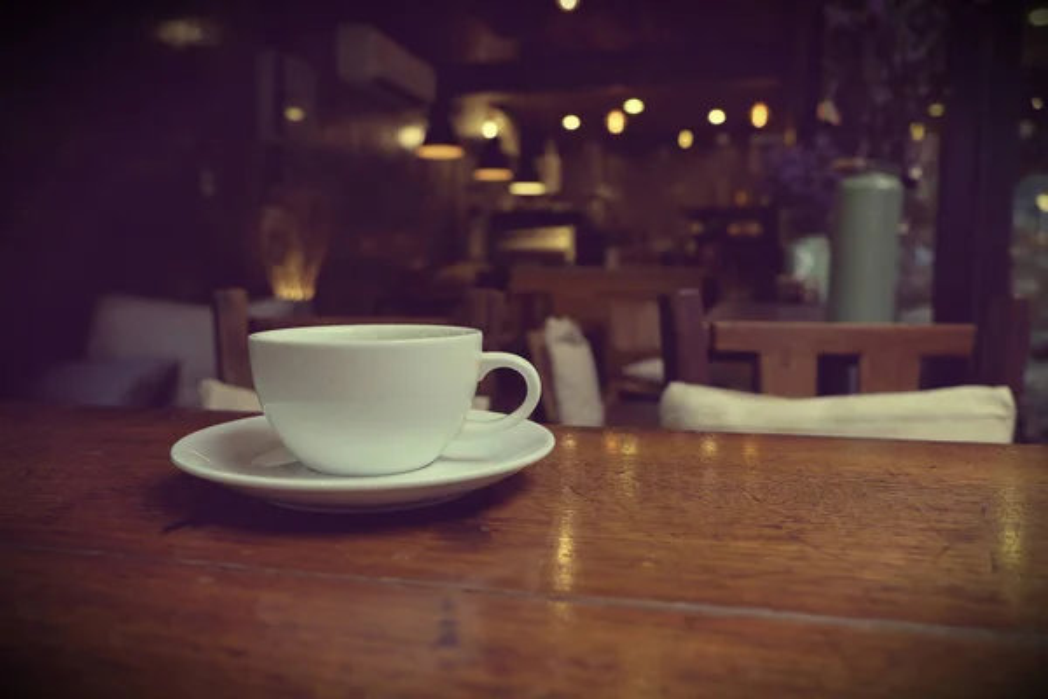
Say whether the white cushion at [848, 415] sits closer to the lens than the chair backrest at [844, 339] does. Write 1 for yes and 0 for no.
1
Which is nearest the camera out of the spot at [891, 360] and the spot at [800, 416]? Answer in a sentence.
The spot at [800, 416] is nearer the lens.
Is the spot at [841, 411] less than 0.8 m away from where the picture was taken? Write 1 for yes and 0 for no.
0
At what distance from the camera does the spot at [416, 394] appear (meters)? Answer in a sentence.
The depth is 0.94 m.
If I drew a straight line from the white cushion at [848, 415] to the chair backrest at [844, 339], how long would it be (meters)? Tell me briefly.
Around 0.33 m.
